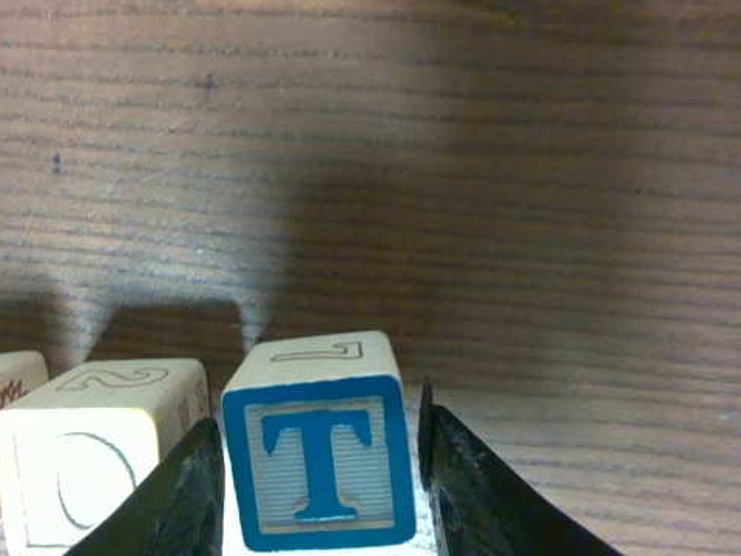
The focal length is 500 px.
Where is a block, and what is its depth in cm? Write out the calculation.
Location: (314, 417)
Endpoints: (230, 454), (405, 434)
Apparent size = √((405 − 230)² + (454 − 434)²) = 176 px
Physical size ≈ 2.9 cm
Depth = focal length × physical size ÷ apparent size = 500 × 2.9 ÷ 176 = 8.2 cm
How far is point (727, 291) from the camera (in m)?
0.103
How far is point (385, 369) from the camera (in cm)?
8.3
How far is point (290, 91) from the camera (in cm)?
10.6
